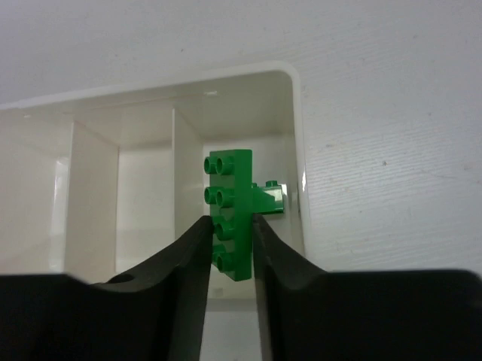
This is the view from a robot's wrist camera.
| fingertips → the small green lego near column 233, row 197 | 17 mm |
